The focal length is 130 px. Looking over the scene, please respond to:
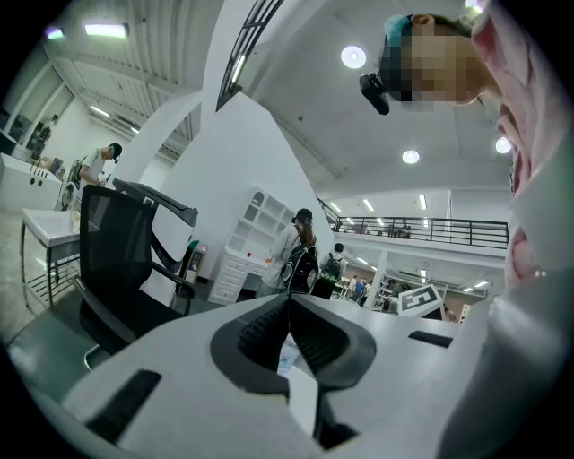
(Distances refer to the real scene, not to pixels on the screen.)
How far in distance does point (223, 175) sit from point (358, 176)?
20.012 ft

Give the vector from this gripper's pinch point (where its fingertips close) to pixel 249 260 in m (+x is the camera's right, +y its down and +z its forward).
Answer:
(-0.539, 0.418, 1.764)

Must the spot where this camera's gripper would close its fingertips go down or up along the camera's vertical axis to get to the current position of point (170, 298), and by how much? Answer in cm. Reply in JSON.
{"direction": "down", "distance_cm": 54.7}

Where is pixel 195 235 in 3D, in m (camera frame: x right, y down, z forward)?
(-1.429, 0.119, 1.871)

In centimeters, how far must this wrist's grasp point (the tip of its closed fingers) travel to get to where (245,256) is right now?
208.4

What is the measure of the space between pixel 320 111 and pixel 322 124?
0.526 m

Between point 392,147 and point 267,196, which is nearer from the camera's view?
point 267,196

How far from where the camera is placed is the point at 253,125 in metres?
2.239

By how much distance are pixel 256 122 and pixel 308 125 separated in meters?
3.404

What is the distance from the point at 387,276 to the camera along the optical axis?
3710 millimetres

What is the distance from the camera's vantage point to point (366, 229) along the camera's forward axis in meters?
5.213

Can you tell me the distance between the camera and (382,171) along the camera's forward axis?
4.840 m

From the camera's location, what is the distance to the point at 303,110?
4030mm

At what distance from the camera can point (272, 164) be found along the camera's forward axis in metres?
2.500

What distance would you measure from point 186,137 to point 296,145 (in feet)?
15.508

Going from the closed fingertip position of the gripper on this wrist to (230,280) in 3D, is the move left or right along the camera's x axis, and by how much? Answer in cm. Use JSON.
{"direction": "left", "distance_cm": 76.5}

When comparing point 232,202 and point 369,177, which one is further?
point 369,177

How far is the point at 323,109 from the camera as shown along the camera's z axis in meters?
3.717

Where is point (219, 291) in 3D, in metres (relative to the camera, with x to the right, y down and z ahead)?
(-0.909, 0.867, 1.613)

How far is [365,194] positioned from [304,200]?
14.348ft

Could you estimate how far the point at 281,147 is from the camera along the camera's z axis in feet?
8.503

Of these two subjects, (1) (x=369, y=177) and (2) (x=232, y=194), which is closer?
(2) (x=232, y=194)

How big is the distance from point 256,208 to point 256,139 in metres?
1.380

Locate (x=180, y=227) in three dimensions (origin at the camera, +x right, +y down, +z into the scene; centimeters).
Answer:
(-73.3, -0.3, 79.5)

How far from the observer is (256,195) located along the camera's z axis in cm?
223.0

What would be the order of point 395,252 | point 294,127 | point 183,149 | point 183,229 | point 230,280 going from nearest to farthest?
1. point 183,229
2. point 230,280
3. point 183,149
4. point 395,252
5. point 294,127

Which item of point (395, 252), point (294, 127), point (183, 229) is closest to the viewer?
point (183, 229)
